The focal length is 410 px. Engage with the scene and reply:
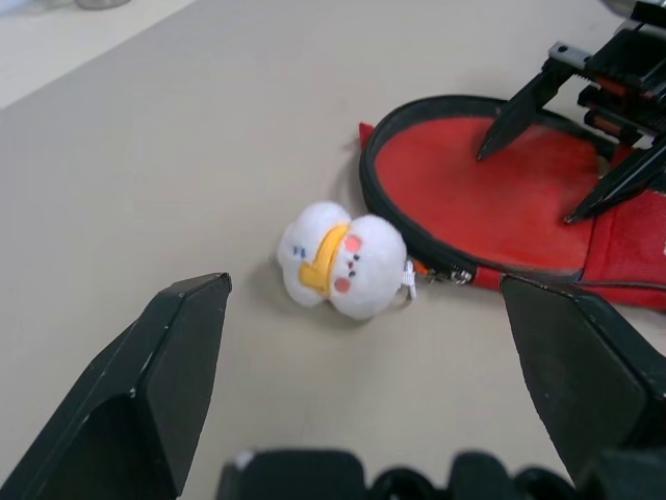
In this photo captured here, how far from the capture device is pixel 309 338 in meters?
0.211

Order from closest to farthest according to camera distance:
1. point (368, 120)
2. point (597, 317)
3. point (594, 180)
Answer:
1. point (597, 317)
2. point (594, 180)
3. point (368, 120)

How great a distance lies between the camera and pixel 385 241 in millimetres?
208

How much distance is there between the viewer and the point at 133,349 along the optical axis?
2.53 inches

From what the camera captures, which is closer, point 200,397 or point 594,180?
point 200,397

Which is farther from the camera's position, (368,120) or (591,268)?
(368,120)

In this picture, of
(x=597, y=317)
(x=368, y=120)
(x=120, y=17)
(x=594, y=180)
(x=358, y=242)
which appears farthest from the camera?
(x=120, y=17)

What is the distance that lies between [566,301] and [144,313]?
7.7 cm

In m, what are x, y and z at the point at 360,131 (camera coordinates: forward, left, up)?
(0.305, -0.021, 0.090)

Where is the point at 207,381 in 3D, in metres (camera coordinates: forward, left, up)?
(0.084, 0.025, -0.026)

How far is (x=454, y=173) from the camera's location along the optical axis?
272mm

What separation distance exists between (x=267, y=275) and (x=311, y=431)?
89mm

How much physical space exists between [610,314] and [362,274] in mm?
134

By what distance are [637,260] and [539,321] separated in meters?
0.180

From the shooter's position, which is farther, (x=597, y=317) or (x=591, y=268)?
(x=591, y=268)

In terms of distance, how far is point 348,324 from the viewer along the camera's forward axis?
215 millimetres

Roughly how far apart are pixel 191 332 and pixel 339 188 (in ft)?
0.706

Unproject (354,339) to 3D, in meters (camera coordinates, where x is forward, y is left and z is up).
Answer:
(0.210, -0.011, -0.043)

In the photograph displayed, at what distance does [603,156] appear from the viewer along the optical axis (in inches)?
10.85

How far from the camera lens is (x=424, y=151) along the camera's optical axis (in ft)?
0.940

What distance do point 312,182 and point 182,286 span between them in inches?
8.23

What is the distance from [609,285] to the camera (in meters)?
0.214

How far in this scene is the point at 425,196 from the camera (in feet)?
0.847
